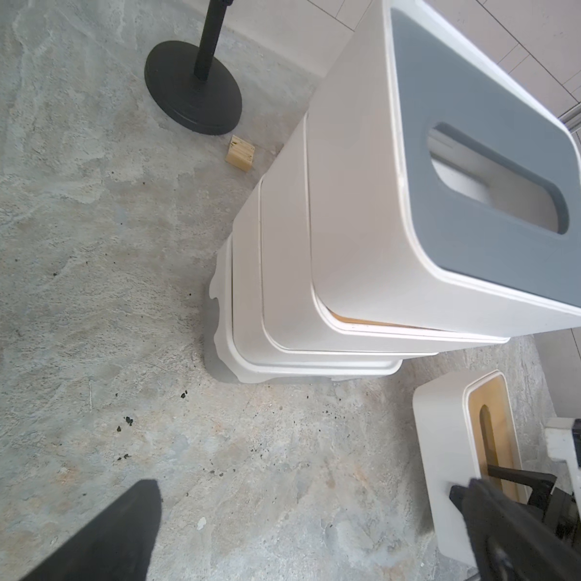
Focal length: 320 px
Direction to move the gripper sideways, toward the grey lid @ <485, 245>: right.
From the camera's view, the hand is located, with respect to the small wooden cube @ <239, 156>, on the right.
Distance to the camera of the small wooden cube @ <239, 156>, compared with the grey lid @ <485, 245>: farther.
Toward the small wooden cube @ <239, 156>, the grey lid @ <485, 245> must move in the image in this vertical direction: up.
